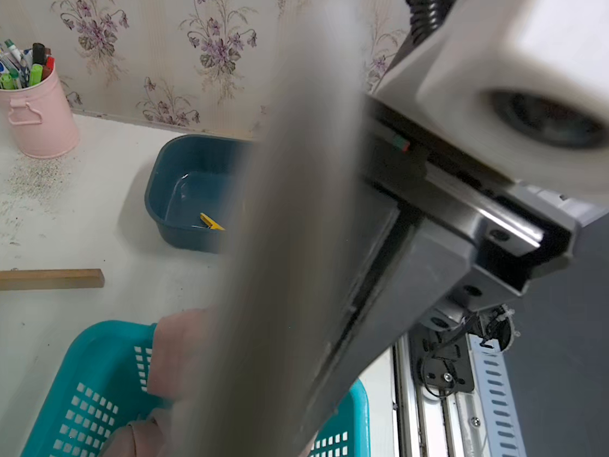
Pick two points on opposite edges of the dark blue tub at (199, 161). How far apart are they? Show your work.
True size ≈ 16.8 cm
Opposite edges: (177, 247), (206, 135)
Size in the image = √((206 − 177)² + (247 − 135)²) = 116 px
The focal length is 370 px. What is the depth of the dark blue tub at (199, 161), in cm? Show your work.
Depth = focal length × true size / size in the image = 370 × 16.8 / 116 = 53.6 cm
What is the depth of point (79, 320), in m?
0.441
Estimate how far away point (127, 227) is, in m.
0.520
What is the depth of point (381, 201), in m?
0.109
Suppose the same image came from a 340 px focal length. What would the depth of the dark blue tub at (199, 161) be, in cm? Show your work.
Depth = focal length × true size / size in the image = 340 × 16.8 / 116 = 49.2 cm
